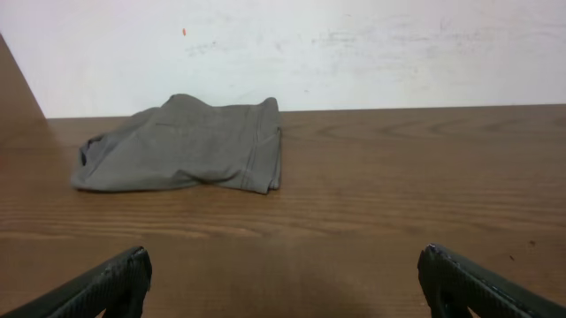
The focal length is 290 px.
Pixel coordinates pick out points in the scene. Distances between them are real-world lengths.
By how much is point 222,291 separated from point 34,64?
0.595 m

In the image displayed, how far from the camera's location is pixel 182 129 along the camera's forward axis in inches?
18.82

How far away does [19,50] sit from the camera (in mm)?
534

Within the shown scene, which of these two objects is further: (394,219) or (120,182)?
(120,182)

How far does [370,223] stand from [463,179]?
166mm

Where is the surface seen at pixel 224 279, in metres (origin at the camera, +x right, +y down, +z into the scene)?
(-0.058, 0.115, 0.274)

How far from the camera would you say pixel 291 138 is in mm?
504

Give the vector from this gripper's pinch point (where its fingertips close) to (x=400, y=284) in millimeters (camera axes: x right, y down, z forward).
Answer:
(107, 82, 168)

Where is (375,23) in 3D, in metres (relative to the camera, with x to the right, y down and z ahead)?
(0.161, -0.242, 0.507)

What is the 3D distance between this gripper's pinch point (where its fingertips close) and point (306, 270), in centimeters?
19.9

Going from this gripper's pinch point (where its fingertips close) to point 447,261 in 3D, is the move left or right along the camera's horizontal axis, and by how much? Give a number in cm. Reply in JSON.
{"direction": "right", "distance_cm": 4.7}

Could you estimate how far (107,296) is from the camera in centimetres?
7.2

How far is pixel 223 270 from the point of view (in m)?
0.281

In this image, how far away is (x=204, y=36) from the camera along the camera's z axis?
51.7cm

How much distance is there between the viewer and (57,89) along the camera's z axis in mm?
574

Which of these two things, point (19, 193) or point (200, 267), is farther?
point (19, 193)

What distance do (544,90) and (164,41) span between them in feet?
2.456

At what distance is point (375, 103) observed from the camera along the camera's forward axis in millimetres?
588

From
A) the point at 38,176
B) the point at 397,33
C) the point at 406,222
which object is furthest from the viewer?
the point at 397,33

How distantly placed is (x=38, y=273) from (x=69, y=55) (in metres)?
0.433

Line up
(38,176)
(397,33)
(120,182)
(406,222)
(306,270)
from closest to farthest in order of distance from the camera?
(306,270) < (406,222) < (120,182) < (38,176) < (397,33)

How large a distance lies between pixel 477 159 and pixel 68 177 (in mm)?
615

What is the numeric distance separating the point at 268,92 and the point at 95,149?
315 millimetres

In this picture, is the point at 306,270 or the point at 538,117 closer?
the point at 306,270

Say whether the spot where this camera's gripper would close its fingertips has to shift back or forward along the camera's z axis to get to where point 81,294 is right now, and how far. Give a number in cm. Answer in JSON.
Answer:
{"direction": "back", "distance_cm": 3.2}

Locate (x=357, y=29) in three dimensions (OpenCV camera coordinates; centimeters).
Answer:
(13.1, -23.3, 51.2)

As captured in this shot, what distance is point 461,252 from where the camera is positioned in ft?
0.959
